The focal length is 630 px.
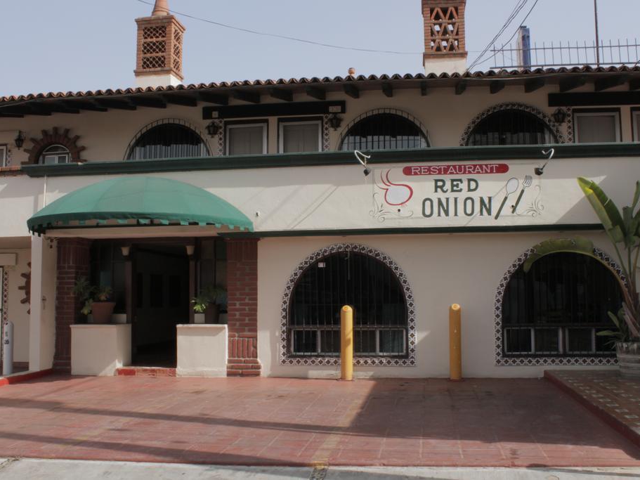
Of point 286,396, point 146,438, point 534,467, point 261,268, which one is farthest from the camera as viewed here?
point 261,268

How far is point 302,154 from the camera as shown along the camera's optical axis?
1192 centimetres

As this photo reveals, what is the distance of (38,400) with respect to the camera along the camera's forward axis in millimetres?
10380

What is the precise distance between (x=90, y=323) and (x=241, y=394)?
445 cm

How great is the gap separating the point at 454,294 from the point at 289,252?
10.7ft

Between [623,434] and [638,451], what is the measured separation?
58 cm

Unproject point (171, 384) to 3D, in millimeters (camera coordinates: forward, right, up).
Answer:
(11617, -2741, -2666)

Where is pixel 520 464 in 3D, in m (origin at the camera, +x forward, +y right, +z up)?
(6.44, 2.08, -2.32)

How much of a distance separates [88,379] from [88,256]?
264 cm

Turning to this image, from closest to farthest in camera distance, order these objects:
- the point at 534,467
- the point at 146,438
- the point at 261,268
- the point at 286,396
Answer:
the point at 534,467 < the point at 146,438 < the point at 286,396 < the point at 261,268

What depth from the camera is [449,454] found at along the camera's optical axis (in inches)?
269

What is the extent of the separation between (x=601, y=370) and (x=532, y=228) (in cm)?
287

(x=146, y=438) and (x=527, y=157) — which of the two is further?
(x=527, y=157)

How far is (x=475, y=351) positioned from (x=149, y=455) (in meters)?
6.52

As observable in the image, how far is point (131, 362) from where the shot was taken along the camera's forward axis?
13.2 m

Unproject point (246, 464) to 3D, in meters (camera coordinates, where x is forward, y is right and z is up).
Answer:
(6.77, -0.79, -2.41)

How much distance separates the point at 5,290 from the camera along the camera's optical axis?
14894 mm

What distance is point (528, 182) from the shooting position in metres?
11.3

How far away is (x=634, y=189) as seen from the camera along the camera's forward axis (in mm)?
11047

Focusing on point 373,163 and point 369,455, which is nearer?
point 369,455

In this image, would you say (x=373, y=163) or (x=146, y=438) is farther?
(x=373, y=163)

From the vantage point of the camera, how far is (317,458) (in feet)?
22.5

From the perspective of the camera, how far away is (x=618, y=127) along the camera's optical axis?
44.0 feet
